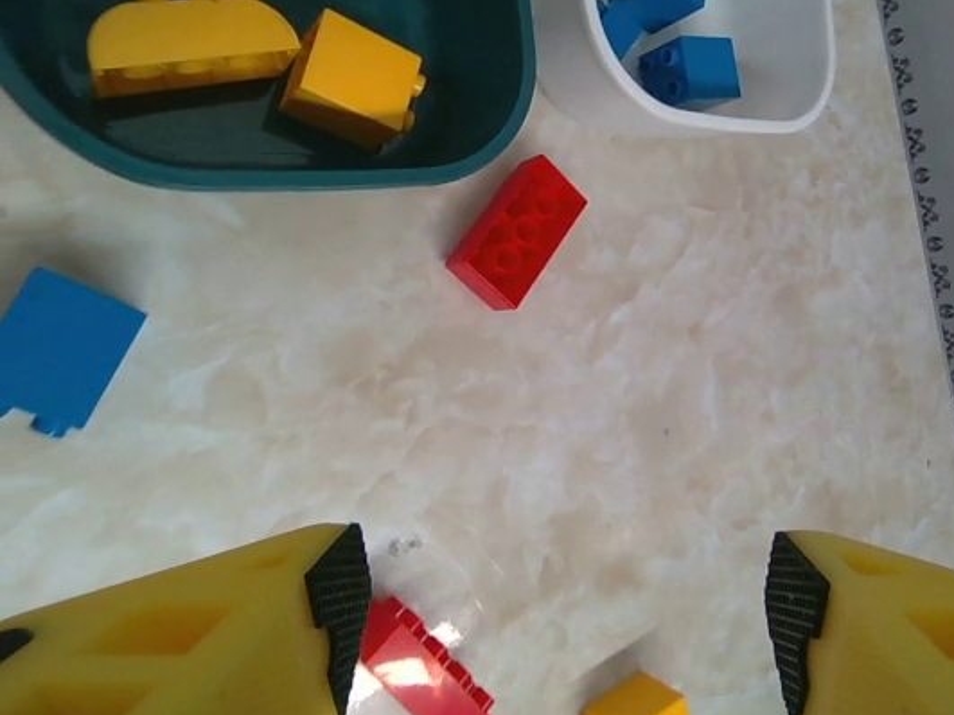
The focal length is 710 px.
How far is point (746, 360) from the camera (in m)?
0.41
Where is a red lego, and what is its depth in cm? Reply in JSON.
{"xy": [505, 252], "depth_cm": 30.3}
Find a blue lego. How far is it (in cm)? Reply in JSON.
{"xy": [65, 335], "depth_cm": 20.4}
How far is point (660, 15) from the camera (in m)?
0.36
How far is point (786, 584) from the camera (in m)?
0.09
